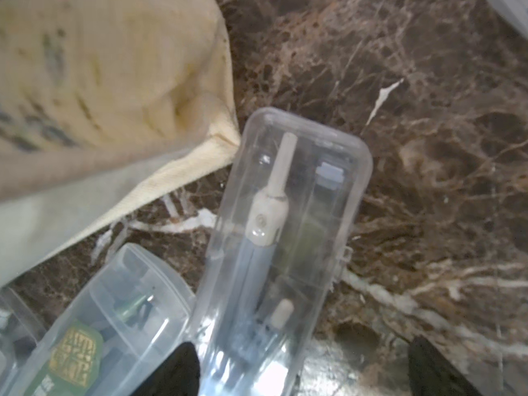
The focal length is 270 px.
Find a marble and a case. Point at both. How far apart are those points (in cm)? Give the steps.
Marble: at (522, 239), depth ~ 8.9 cm
Case: at (273, 192), depth ~ 9.7 cm
Offset across the image ~ 8.4 cm
Depth offset = 9.7 - 8.9 = 0.8 cm
Straight-line distance = sqrt(offset across the image**2 + depth offset**2) = sqrt(8.4**2 + 0.8**2) = 8.4 cm
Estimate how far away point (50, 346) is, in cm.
11.4
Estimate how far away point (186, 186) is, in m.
0.117
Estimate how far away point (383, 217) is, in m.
0.099
